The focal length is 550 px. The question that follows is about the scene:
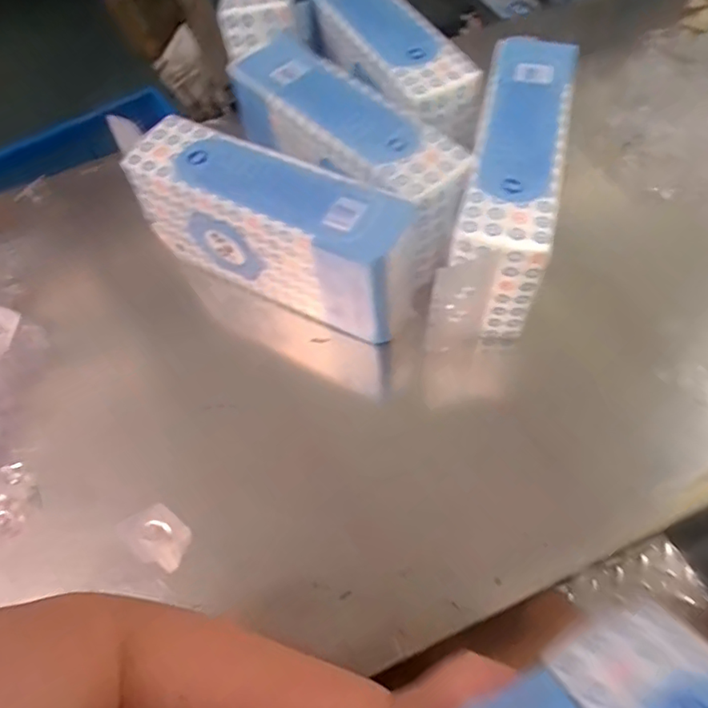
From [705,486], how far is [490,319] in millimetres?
265

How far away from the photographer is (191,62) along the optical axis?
3.590 ft

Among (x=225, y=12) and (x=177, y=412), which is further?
(x=177, y=412)

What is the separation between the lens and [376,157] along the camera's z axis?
59.0cm

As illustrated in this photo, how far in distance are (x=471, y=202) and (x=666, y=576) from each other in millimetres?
630

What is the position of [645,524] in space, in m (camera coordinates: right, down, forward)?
(0.278, 0.163, 0.521)

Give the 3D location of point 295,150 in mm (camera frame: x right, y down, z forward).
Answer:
(-70, -241, 649)

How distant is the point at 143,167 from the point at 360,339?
0.998 feet

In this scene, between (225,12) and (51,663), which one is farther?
(225,12)

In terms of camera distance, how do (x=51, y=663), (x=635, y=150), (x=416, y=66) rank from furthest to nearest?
(x=635, y=150)
(x=416, y=66)
(x=51, y=663)

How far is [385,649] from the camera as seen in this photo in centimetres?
48.9

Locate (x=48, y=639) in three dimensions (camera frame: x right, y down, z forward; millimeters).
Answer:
(-173, 162, 309)

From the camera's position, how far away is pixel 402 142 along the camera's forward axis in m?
0.59

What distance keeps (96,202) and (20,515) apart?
54.8 centimetres

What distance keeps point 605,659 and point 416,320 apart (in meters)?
0.40

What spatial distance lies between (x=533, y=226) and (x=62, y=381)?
1.899 ft

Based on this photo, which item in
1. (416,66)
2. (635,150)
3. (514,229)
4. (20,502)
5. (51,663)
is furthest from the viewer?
(635,150)

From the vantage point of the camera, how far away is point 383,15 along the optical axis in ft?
2.21

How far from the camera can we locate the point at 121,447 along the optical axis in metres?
0.76

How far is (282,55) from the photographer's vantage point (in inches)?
26.23

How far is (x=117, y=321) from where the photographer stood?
114.4 cm

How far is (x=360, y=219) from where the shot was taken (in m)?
0.54

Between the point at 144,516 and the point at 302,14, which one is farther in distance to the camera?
the point at 302,14
